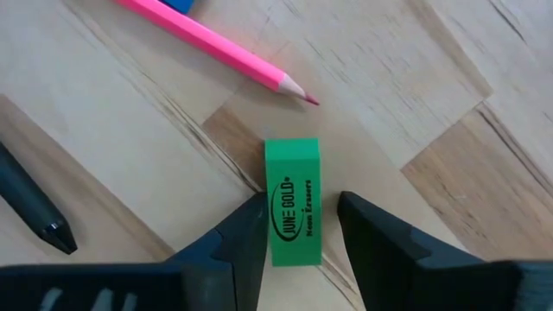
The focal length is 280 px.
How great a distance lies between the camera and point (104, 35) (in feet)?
0.246

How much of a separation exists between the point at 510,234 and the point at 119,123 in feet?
0.442

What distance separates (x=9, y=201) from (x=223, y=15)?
8.2cm

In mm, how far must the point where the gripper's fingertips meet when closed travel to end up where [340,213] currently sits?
22

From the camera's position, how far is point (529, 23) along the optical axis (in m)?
0.083

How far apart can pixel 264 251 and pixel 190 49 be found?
65 millimetres

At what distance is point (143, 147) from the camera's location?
0.271 ft

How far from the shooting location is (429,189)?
3.64 inches

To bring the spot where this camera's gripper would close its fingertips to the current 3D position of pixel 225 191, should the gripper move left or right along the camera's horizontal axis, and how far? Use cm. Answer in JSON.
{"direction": "left", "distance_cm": 2.8}

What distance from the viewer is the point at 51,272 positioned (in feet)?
0.112

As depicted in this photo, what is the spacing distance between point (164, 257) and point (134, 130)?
4.2cm

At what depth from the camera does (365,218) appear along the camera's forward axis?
0.071 metres

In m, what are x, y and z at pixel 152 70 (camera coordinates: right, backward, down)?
(-0.036, -0.078, -0.024)

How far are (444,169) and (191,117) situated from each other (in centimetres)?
8.2

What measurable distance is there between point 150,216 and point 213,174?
0.024 m

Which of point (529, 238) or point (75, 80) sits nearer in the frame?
point (75, 80)

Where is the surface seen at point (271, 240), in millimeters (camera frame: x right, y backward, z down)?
(-3, -83, 25)

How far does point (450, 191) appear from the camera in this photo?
0.305 feet

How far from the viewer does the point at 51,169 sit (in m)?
0.082

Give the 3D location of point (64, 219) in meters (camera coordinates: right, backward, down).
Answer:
(-0.067, -0.085, 0.020)

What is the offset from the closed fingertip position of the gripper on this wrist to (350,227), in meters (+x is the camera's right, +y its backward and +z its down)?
(0.009, 0.028, 0.002)

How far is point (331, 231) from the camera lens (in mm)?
93

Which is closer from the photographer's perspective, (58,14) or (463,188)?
(58,14)

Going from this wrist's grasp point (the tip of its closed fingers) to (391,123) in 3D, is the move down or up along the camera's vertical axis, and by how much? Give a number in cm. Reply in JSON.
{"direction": "up", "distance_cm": 2.9}
